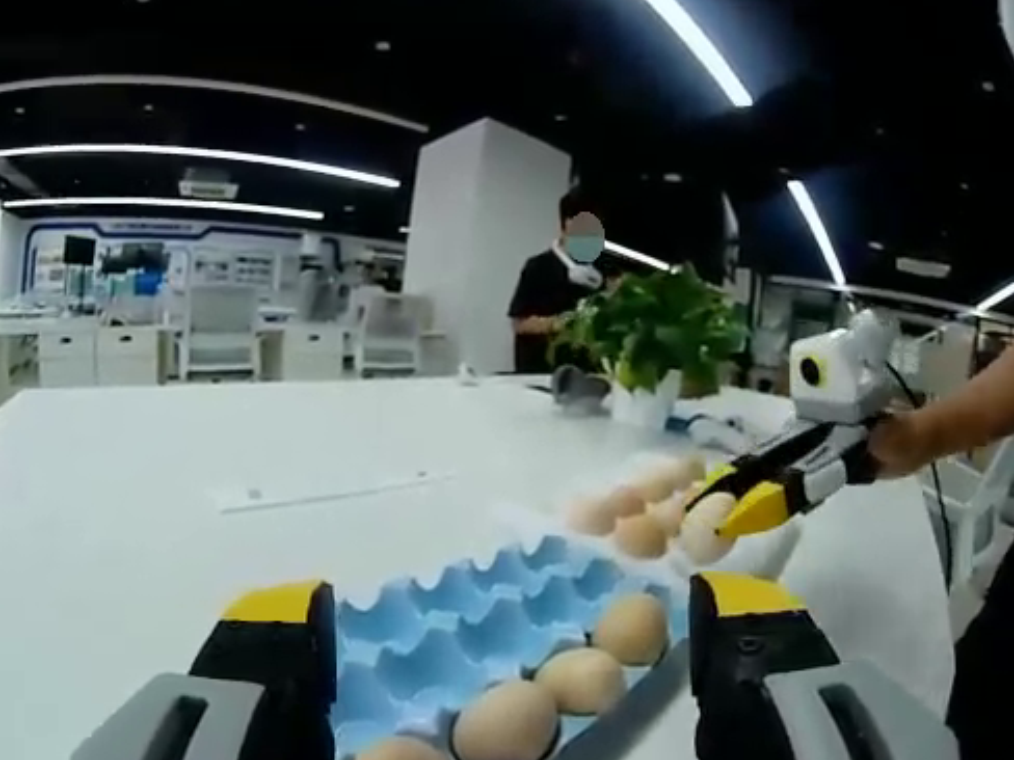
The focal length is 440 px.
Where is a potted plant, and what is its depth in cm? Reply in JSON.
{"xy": [663, 329], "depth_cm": 73.9}
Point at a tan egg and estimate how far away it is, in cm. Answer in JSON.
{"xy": [505, 729], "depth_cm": 12.9}
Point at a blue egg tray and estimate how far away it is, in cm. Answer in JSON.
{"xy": [422, 650], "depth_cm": 19.2}
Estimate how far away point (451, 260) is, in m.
3.433
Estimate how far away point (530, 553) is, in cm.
32.5
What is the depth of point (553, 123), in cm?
335.0
